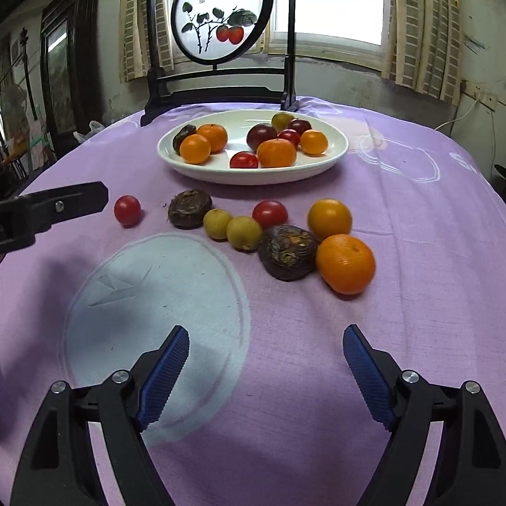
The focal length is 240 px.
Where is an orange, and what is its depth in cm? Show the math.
Pixel: (346, 264)
Edges: (323, 241), (367, 285)
Apparent size = √((367 − 323)² + (285 − 241)²) = 62 px
Actual size ≈ 4.2 cm
Distance from the camera = focal length × actual size / apparent size = 240 × 4.2 / 62 = 16.3 cm
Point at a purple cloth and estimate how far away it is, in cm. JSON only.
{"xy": [456, 301], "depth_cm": 15.6}
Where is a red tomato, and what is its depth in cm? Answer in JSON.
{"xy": [128, 211], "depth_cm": 20.2}
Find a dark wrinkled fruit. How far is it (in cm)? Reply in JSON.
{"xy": [188, 208], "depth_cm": 20.1}
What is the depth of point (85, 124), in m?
1.00
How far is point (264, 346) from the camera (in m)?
0.14
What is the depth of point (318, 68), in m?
0.78
